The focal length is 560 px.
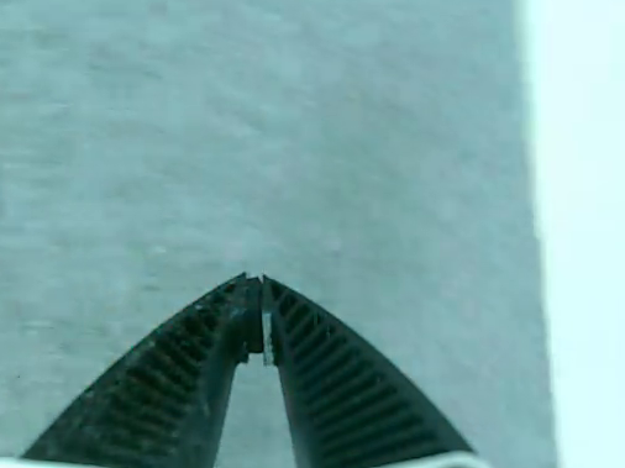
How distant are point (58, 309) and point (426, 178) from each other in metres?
0.252

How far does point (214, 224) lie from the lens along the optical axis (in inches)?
12.53

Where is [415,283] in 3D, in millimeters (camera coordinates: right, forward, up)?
(69, 382, -33)

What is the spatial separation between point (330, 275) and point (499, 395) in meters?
0.157

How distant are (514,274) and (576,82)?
15.2 cm

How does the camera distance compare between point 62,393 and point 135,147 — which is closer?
point 62,393

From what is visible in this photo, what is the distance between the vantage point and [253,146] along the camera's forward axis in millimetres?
337

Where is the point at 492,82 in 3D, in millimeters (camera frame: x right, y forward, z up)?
(136, 437, 115)

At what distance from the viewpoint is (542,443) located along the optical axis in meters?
0.417

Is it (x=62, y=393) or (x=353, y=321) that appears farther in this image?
(x=353, y=321)

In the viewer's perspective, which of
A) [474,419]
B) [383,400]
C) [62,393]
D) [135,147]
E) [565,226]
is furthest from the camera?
[565,226]

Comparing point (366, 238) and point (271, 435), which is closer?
point (271, 435)

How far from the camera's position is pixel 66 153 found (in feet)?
0.934

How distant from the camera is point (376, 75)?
1.266 feet

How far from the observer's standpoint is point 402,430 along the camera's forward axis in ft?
0.292

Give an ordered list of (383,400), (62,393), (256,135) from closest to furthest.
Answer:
(383,400)
(62,393)
(256,135)

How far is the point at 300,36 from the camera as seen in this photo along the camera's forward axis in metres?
0.361

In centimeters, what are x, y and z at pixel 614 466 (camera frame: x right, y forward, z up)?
(21.1, 40.9, -16.3)

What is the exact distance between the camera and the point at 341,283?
0.354 metres

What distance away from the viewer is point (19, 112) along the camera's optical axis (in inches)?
10.89

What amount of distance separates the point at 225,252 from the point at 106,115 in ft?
0.326

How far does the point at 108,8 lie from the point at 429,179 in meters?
0.233

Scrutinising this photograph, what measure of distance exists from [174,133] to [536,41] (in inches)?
12.04
